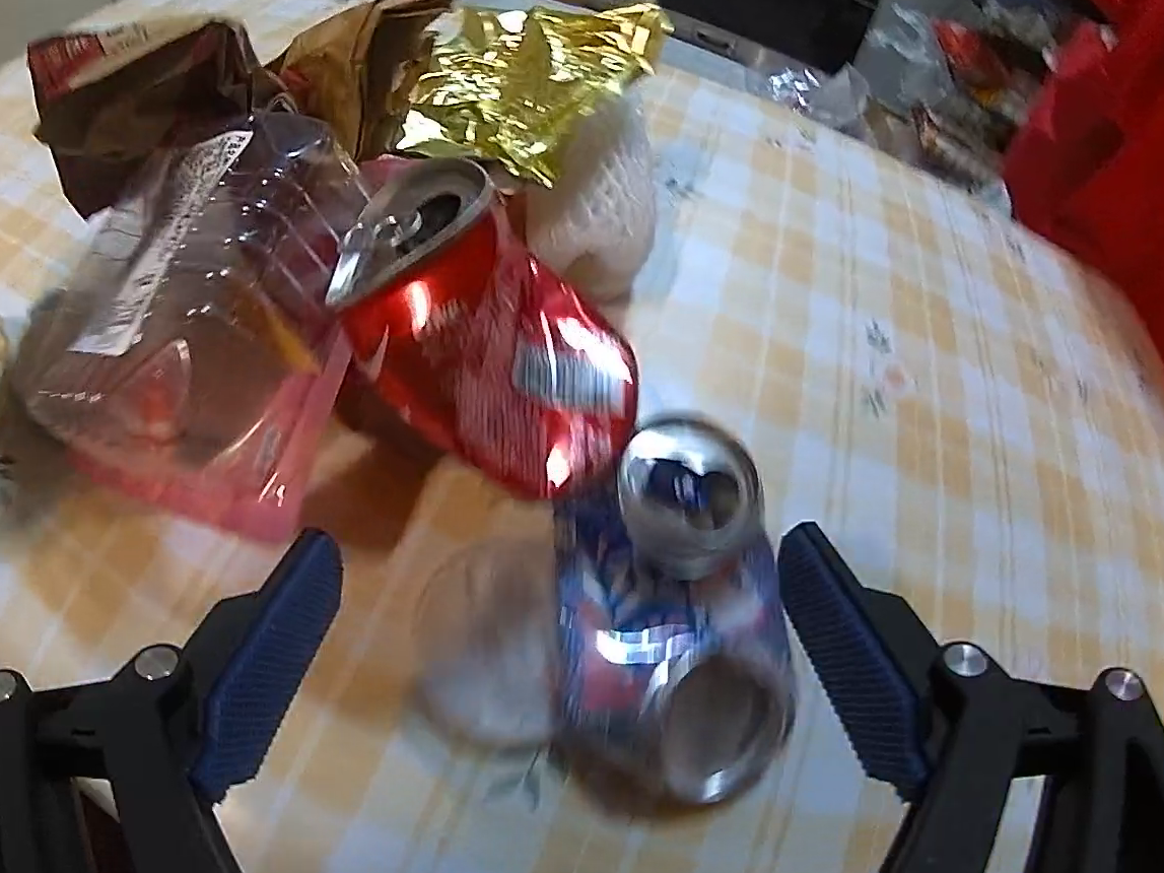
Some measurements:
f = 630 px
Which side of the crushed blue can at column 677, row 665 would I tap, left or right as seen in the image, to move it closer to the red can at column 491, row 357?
Right

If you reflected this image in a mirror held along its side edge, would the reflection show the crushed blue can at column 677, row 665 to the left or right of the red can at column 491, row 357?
Left

